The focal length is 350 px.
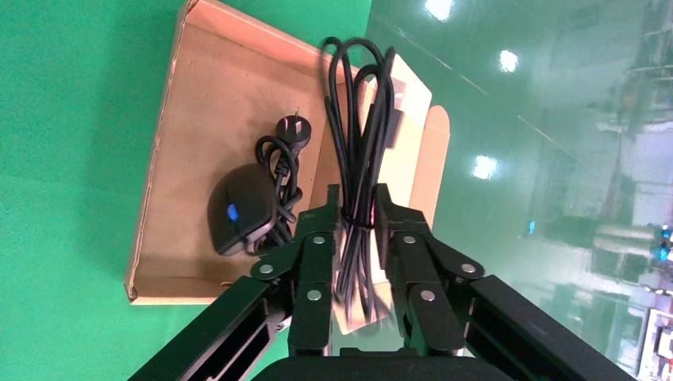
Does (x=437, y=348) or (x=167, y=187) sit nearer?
(x=437, y=348)

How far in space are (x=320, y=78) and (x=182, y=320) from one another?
283mm

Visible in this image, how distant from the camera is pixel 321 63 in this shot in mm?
355

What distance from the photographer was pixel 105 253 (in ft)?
0.926

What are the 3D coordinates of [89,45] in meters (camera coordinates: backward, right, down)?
(-0.263, -0.191, -0.114)

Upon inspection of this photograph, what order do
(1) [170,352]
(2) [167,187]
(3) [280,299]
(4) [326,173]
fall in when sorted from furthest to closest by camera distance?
(4) [326,173]
(2) [167,187]
(3) [280,299]
(1) [170,352]

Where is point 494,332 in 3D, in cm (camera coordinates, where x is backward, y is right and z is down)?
(-8.8, 4.0, 3.5)

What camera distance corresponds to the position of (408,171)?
48.4 centimetres

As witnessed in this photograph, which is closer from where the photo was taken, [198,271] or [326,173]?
[198,271]

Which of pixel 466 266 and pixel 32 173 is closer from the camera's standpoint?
pixel 466 266

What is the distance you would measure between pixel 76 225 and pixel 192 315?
0.128 metres

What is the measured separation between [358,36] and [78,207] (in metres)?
0.337

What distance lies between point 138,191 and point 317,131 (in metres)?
0.191

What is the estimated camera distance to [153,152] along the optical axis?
29.3 cm

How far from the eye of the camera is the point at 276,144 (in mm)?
344

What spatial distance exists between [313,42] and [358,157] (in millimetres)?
283

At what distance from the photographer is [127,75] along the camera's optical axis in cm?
27.9

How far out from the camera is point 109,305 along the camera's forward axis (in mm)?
287

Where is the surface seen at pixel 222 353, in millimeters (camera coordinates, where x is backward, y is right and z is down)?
(-81, -27, 38)

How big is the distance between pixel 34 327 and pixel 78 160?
0.425 feet

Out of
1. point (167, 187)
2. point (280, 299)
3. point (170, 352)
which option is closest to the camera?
point (170, 352)

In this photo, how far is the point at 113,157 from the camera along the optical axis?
279mm

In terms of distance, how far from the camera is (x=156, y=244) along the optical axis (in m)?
0.303
